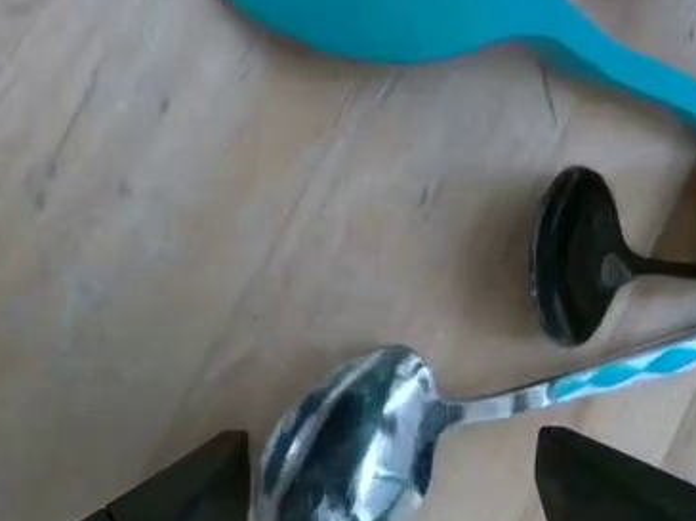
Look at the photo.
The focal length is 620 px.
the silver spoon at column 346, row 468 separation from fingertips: 0.013 meters
